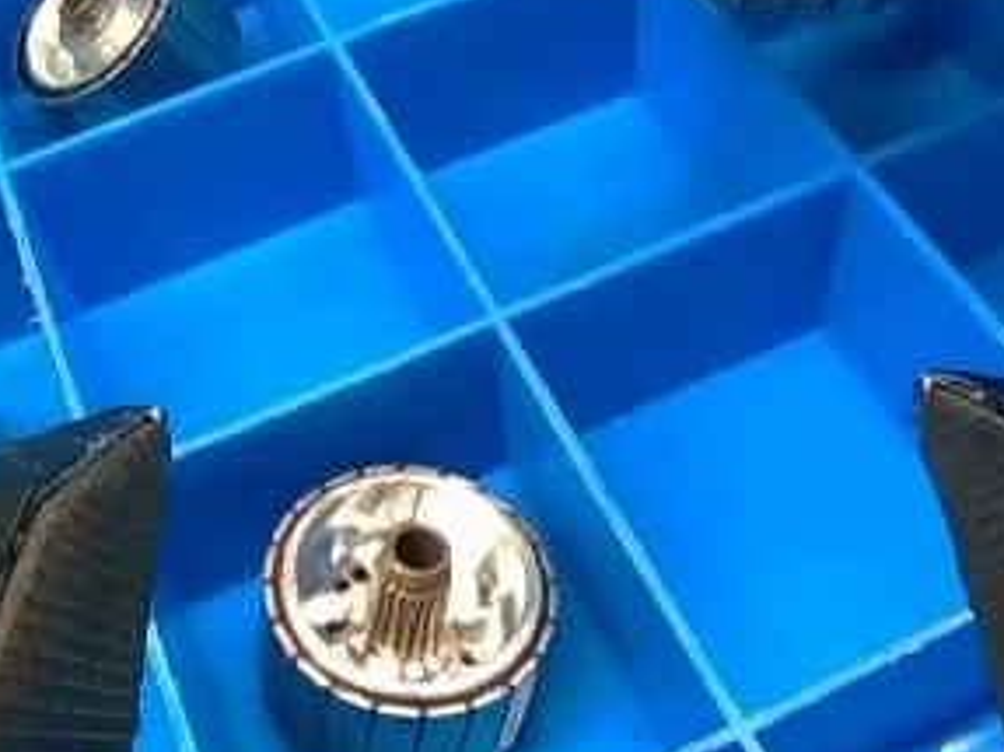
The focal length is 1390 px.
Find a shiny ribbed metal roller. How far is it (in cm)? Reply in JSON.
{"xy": [404, 585], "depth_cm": 16.7}
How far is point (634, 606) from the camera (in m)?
0.165
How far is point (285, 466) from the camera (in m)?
0.181
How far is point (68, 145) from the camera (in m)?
0.201
